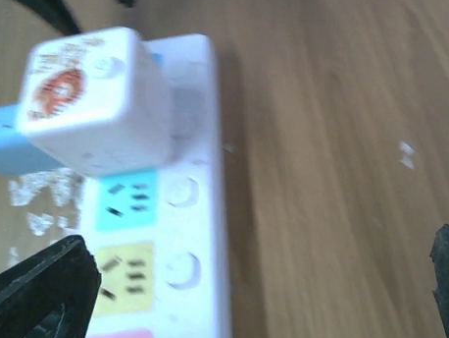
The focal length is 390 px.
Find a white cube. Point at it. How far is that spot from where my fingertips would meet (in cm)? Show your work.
Where the fingertips would meet: at (265, 255), depth: about 9.6 cm
White cube: at (95, 107), depth: about 17.0 cm
Forward = object depth - fingertip depth = 17.0 - 9.6 = 7.4 cm
Right of the fingertips: about -7.5 cm
Down from the fingertips: about -4.0 cm
Straight-line distance = sqrt(forward^2 + right^2 + down^2) = sqrt(7.4^2 + (-7.5)^2 + (-4.0)^2) = 11.3 cm
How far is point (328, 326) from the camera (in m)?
0.202
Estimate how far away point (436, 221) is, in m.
0.222
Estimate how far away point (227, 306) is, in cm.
19.8
